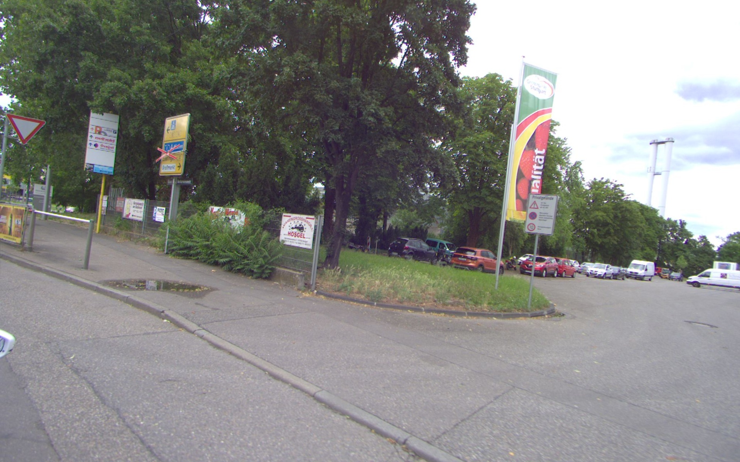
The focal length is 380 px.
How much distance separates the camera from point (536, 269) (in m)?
28.9

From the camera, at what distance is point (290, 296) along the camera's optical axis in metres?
7.53

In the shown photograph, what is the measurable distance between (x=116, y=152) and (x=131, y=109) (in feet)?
6.29

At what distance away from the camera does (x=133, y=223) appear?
15.5 metres

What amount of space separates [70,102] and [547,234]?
2017 centimetres

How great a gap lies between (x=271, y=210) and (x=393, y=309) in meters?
5.39

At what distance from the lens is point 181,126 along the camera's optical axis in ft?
37.5

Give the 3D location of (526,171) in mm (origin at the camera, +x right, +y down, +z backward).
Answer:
(5401, -2329, -13270)

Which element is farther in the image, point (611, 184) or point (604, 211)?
point (611, 184)

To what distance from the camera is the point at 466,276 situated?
15.3 meters

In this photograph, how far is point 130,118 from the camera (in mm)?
15952

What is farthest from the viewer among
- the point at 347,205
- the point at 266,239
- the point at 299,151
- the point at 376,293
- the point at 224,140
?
the point at 299,151

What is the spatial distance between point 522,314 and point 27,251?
11708mm

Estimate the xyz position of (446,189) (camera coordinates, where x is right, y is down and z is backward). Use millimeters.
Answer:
(2094, -1402, -10670)

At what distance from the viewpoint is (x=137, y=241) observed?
13.5 metres

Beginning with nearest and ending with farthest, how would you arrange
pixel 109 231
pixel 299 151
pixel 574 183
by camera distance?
pixel 109 231 < pixel 299 151 < pixel 574 183

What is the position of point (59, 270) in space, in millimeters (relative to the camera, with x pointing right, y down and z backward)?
(-6018, 547, -7319)

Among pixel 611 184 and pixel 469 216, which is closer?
pixel 469 216

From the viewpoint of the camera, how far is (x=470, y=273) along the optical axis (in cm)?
1715

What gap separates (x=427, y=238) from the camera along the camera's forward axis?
3593 centimetres

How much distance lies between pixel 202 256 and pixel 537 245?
53.9m

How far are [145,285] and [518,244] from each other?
52804mm

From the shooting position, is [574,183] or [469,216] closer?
[469,216]
